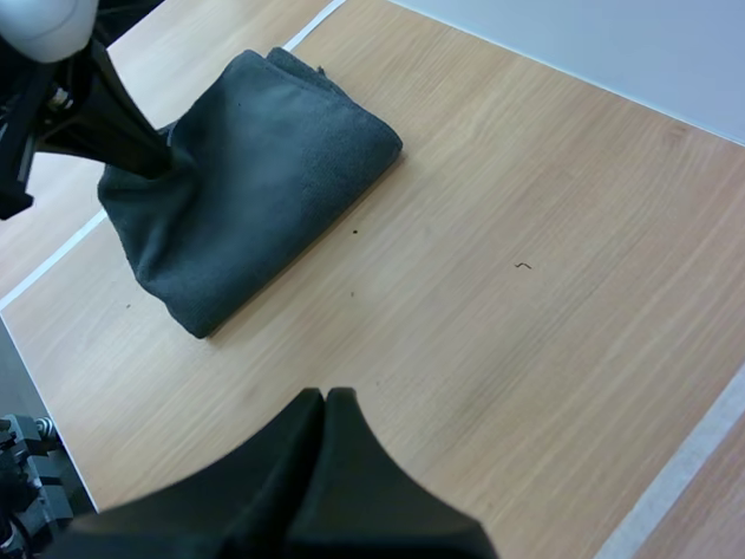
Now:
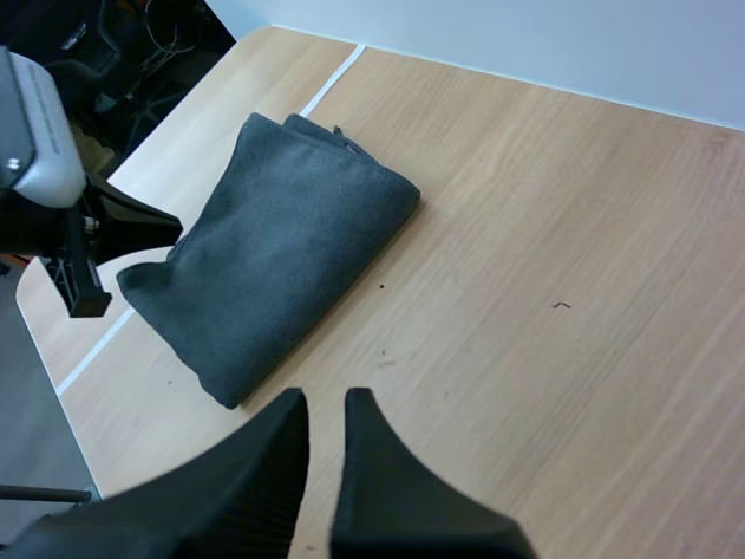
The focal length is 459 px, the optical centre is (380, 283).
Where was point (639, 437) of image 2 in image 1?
[576, 384]
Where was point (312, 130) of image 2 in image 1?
[297, 68]
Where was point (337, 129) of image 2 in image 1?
[320, 69]
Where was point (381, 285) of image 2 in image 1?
[355, 230]
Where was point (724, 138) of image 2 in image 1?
[682, 132]
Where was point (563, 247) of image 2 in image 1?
[531, 213]
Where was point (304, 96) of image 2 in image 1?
[288, 30]
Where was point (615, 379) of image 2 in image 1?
[562, 334]
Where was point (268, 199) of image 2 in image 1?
[248, 132]
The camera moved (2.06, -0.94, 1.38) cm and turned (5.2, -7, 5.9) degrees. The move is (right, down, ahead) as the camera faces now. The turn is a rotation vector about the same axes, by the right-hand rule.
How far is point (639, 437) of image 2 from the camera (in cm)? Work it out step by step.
In image 1: (576, 384)
Lens distortion: small
With the camera's turn undone = (576, 384) rotated by (-5.2, 7, -5.9) degrees = (665, 411)
Disparity in x = 665 − 639 = 26 px
Pixels from centre = 665 − 380 = 285 px
Depth = (focal length × move right − pixels from centre × move ahead) ÷ disparity = (459 × 2.06 − 285 × 1.38) ÷ 26 = (945.54 − 393.3) ÷ 26 = 552.24 ÷ 26 = 21.2 cm
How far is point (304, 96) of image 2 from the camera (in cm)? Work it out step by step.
In image 1: (288, 30)
Lens distortion: small
With the camera's turn undone = (288, 30) rotated by (-5.2, 7, -5.9) degrees = (326, 93)
Disparity in x = 326 − 304 = 22 px
Pixels from centre = 326 − 380 = -54 px
Depth = (focal length × move right − pixels from centre × move ahead) ÷ disparity = (459 × 2.06 − (-54) × 1.38) ÷ 22 = (945.54 − (-74.52)) ÷ 22 = 1020.06 ÷ 22 = 46.4 cm
